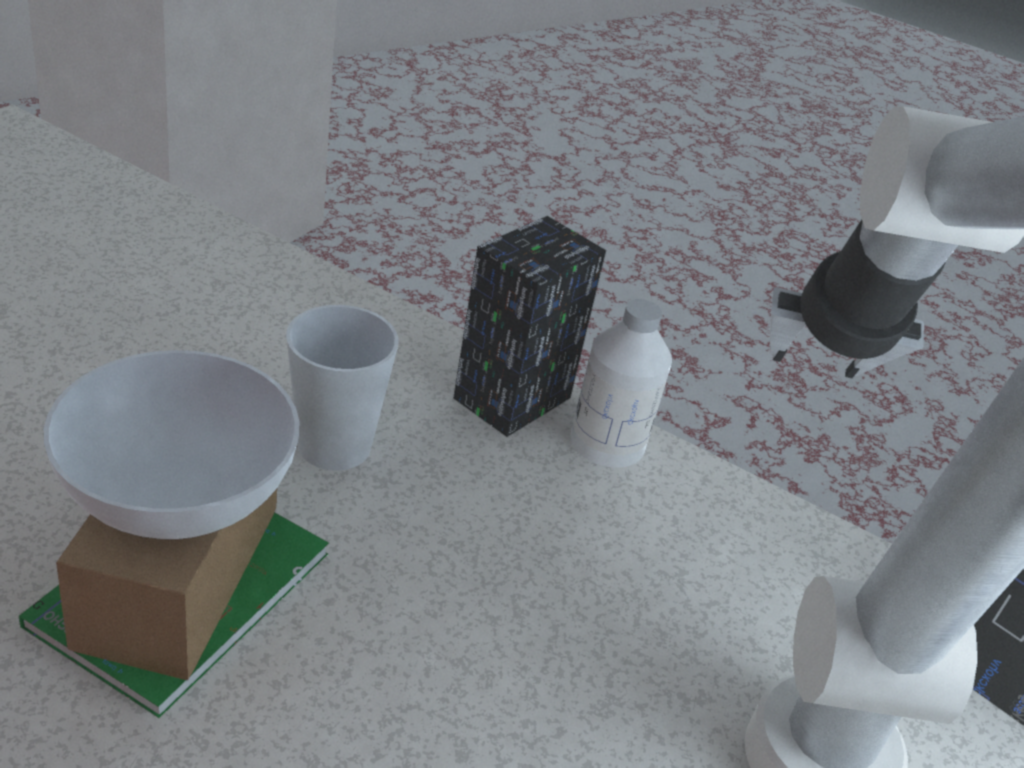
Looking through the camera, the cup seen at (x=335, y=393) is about 0.867 m away.
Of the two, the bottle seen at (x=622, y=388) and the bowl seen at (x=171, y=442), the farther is the bottle.
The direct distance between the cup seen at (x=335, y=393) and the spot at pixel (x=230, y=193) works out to 1.720 m.
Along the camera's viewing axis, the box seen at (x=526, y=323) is 0.922 m out.
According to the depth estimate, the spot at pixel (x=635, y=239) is 3.024 m from the camera.
